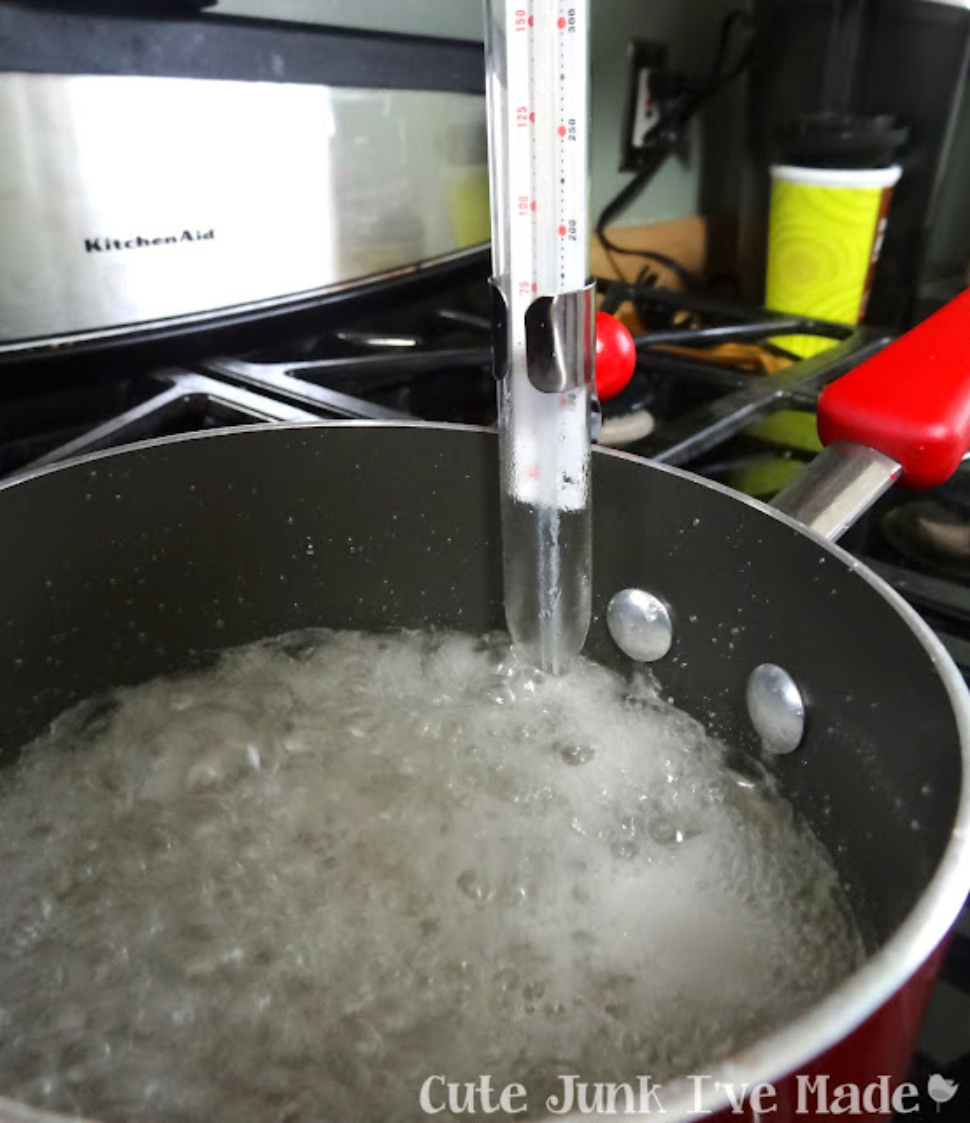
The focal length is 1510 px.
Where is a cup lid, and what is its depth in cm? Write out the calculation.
Location: (841, 141)
Edge pixels: (777, 141), (905, 139)
Size in pixels = sqrt((905 - 777)^2 + (141 - 139)^2) = 128 px
Actual size: about 9.7 cm
Distance = focal length * actual size / size in pixels = 1510 * 9.7 / 128 = 114.4 cm
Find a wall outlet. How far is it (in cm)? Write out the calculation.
Location: (641, 100)
Edge pixels: (630, 171), (648, 41)
Size in pixels = sqrt((648 - 630)^2 + (171 - 41)^2) = 131 px
Actual size: about 10.6 cm
Distance = focal length * actual size / size in pixels = 1510 * 10.6 / 131 = 122.2 cm
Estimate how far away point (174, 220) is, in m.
0.936
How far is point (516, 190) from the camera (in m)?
0.735
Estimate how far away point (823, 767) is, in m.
0.752
